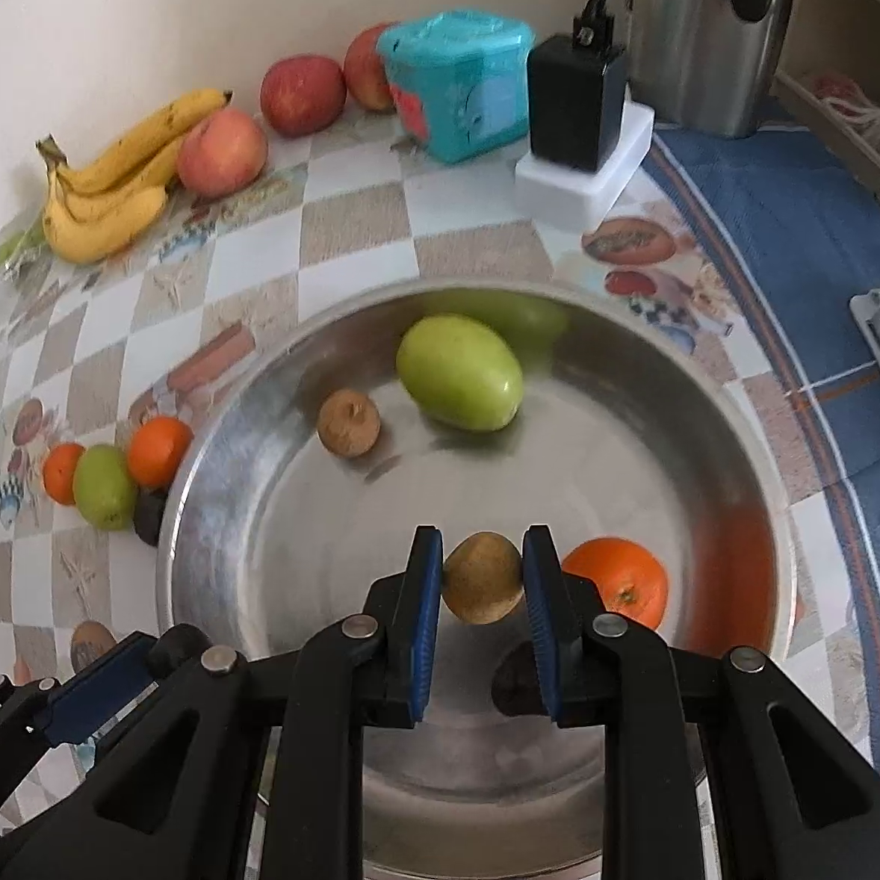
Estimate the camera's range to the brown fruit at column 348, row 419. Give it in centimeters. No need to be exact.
17 centimeters
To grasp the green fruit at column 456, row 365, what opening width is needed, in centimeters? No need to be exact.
5 centimeters
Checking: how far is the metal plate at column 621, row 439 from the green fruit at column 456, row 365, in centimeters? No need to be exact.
7 centimeters
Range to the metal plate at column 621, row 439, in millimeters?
176 millimeters
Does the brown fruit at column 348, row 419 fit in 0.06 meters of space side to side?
yes
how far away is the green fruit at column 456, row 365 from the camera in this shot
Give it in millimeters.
160 millimeters
